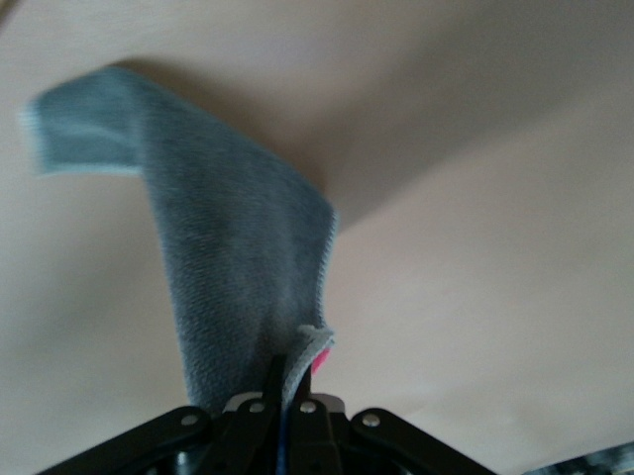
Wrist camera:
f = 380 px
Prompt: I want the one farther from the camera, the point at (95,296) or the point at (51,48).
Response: the point at (95,296)

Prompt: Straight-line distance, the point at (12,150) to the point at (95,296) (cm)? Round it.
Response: 13 centimetres

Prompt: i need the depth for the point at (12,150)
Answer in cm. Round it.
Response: 24 centimetres

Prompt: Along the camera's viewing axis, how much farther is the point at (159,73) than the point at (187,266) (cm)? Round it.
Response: 3 centimetres

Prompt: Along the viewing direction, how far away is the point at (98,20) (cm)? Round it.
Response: 20 centimetres

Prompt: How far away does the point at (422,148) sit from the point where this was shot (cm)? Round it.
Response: 26 centimetres

